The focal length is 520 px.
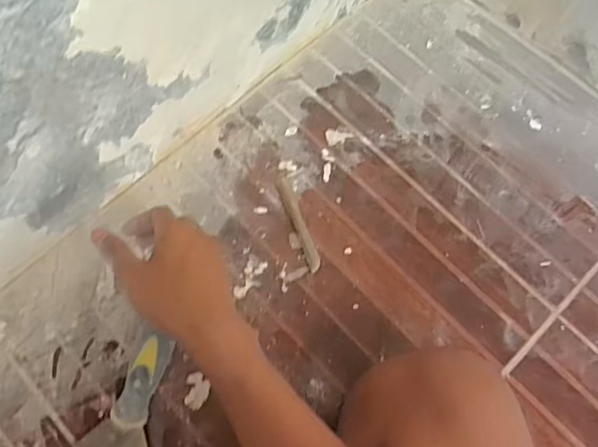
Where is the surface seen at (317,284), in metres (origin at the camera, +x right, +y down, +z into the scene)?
(0.018, 0.059, 0.504)

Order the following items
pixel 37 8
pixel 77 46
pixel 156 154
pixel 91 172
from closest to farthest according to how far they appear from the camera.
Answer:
pixel 37 8, pixel 77 46, pixel 91 172, pixel 156 154

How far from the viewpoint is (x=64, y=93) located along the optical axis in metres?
0.37

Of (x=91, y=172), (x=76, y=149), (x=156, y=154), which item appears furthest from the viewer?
(x=156, y=154)

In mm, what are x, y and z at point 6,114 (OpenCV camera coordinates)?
(-193, -72, 343)

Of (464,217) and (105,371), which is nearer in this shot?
(105,371)

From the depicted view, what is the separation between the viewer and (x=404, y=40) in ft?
2.03

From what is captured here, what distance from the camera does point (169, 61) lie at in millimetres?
435

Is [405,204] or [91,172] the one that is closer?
[91,172]

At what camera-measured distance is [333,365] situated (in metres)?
0.48

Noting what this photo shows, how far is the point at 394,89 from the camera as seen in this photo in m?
0.59

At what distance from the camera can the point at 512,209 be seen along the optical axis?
0.54 metres

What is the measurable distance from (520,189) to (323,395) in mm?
298

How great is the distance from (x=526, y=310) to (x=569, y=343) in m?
0.05

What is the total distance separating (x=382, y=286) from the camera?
503mm

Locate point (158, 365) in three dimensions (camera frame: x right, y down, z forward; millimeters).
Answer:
(-122, 123, 452)

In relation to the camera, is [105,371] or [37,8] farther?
[105,371]

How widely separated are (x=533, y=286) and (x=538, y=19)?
1.024 ft

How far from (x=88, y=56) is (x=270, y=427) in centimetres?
27.6

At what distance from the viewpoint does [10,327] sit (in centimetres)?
48.0

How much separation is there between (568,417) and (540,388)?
0.04 m

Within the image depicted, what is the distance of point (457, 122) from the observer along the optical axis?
0.58 metres

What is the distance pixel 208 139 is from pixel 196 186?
5.7 centimetres
